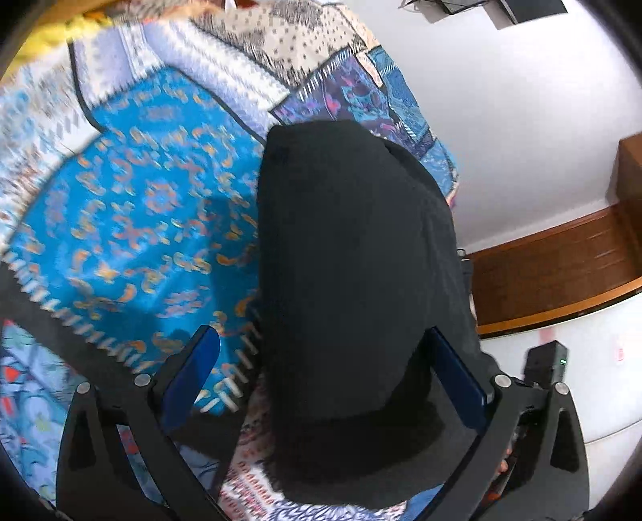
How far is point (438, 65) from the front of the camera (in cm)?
85.1

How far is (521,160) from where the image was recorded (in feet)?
3.745

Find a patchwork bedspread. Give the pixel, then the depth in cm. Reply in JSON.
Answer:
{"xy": [153, 209], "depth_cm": 14.4}

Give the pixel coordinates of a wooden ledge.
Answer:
(561, 265)

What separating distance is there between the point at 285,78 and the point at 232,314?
312mm

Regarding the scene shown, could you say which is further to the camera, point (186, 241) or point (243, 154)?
point (243, 154)

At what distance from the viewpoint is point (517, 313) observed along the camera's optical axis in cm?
140.6

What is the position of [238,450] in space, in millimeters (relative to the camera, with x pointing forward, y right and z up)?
(106, -50, -114)

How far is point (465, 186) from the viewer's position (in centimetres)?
151.2

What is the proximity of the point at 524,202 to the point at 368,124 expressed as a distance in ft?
6.300

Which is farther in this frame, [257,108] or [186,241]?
[257,108]

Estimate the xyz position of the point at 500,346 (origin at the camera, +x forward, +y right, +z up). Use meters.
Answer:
(1.012, 0.964, -0.476)

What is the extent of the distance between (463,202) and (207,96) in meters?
1.912

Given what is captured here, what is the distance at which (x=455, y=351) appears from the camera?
0.080 meters

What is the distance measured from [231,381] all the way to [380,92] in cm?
50.5

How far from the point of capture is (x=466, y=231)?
1930 millimetres

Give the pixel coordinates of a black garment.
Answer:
(353, 249)

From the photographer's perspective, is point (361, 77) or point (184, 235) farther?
point (361, 77)

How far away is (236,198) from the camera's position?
18.4 cm

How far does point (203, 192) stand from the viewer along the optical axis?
170mm
